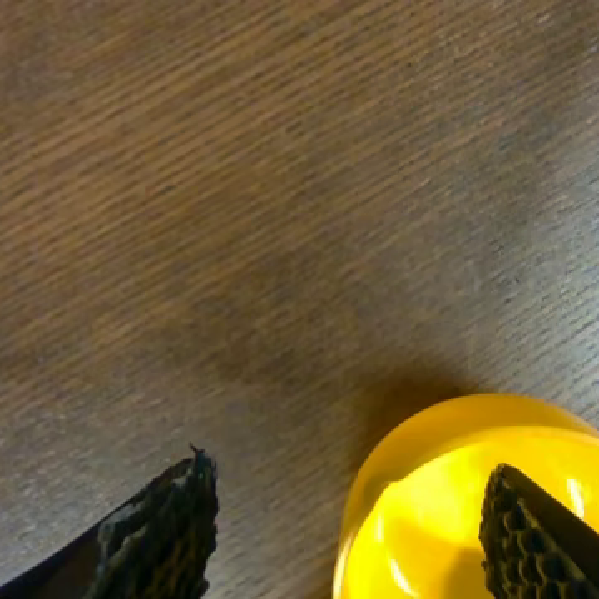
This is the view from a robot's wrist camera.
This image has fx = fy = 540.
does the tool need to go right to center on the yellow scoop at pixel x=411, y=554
yes
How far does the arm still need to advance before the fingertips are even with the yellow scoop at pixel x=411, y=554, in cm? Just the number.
1.3
